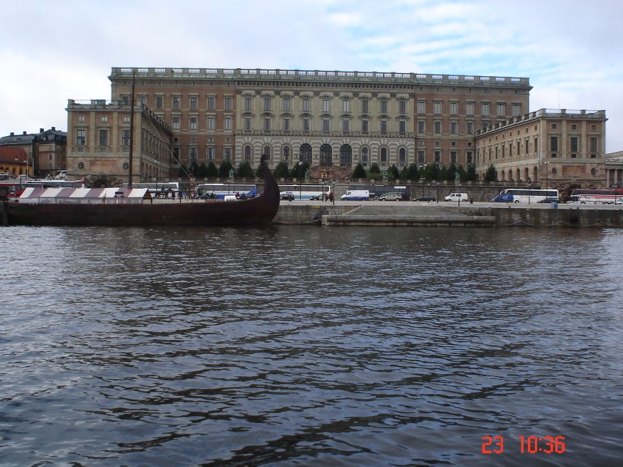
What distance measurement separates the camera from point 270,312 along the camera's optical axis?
1404 cm

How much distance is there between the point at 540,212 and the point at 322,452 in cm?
4864

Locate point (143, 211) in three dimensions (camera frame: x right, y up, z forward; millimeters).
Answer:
(-13142, 1691, 46282)

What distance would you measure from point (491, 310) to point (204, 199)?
46.5m

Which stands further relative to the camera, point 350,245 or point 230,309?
point 350,245

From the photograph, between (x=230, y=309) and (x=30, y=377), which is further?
(x=230, y=309)

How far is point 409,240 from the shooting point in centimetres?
3568

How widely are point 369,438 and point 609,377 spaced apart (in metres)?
4.64

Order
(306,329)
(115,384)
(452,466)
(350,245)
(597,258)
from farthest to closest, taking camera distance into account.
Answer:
(350,245), (597,258), (306,329), (115,384), (452,466)

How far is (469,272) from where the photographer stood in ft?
70.0

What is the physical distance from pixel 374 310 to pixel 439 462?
25.9 ft

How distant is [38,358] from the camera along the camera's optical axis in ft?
33.7

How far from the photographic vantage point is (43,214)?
4770cm

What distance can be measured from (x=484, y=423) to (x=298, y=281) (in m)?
11.6

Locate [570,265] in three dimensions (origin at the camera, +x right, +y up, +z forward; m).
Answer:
(10.54, -1.29, 24.08)

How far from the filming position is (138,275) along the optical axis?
1985cm

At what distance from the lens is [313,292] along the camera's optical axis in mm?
16973

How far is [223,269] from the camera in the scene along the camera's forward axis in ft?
70.5

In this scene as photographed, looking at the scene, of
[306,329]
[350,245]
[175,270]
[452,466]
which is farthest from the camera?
[350,245]

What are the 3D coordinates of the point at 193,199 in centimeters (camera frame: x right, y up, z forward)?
(-1067, 312, 5359)

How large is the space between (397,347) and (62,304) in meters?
8.68

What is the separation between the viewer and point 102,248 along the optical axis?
93.2ft

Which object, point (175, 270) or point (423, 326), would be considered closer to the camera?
point (423, 326)
